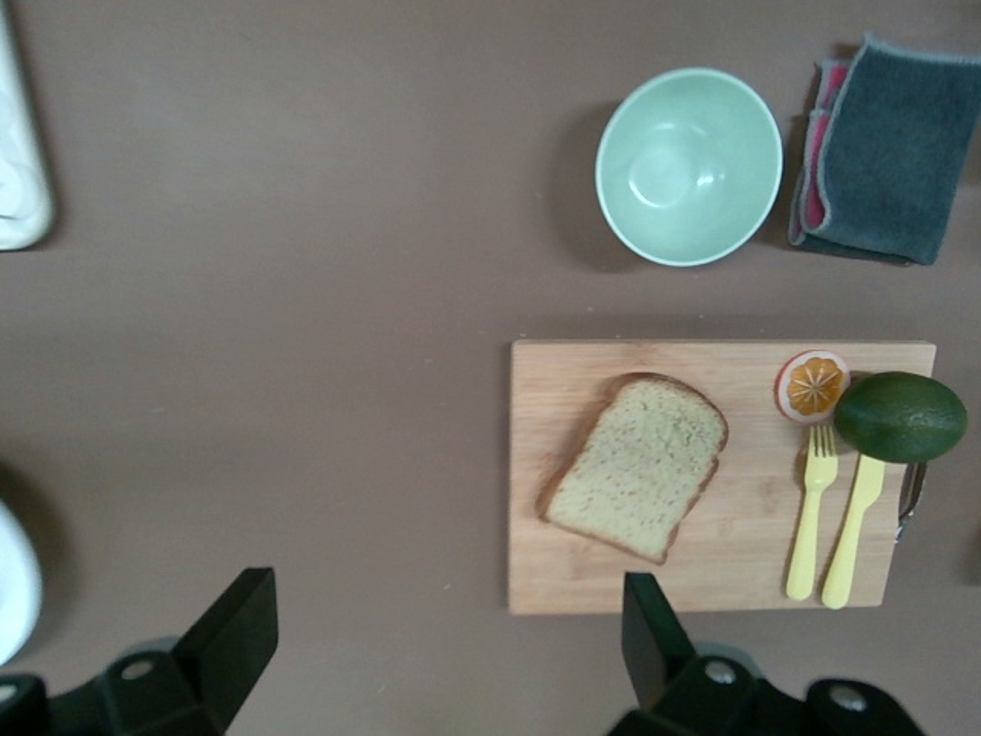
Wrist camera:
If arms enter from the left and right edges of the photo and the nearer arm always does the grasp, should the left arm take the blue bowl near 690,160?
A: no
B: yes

A: no

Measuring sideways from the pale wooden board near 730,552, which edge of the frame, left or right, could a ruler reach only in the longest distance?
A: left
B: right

A: left

